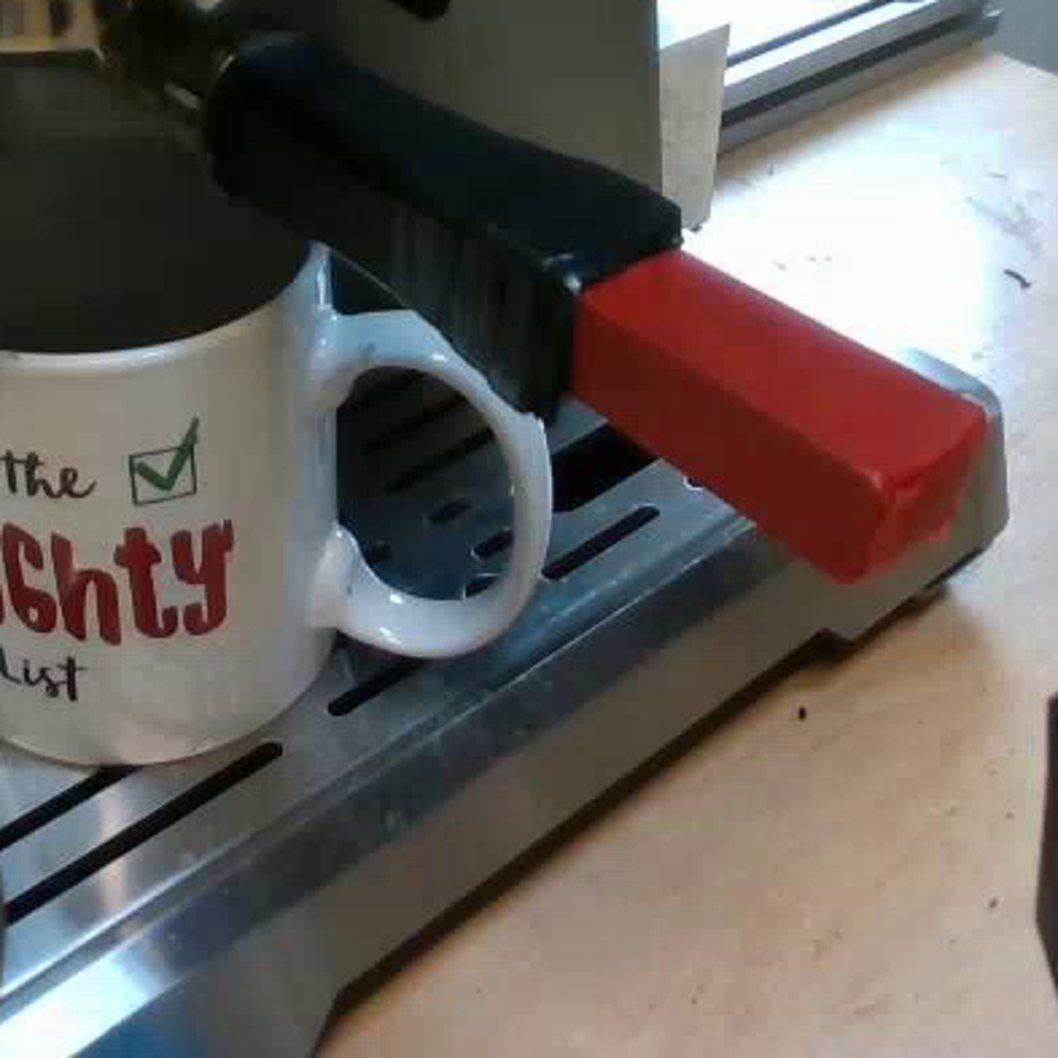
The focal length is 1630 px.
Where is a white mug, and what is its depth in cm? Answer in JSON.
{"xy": [117, 359], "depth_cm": 26.0}
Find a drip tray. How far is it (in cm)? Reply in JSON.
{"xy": [200, 903], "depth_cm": 29.2}
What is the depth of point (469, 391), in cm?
28.6
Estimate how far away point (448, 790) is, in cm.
32.0
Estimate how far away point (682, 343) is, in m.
0.187
